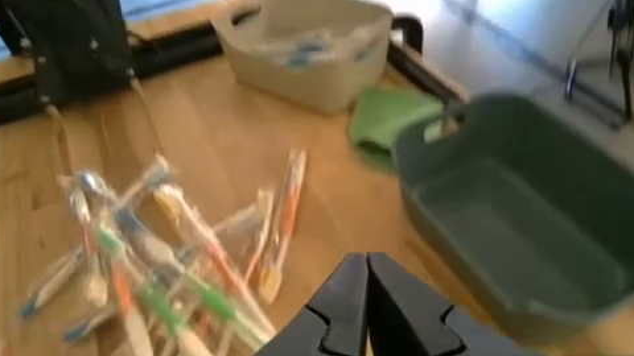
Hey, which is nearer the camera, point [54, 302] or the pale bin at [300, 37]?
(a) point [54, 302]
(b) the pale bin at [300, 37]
a
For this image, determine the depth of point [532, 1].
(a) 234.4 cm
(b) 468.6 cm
a
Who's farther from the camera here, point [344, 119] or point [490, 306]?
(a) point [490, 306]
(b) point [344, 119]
b
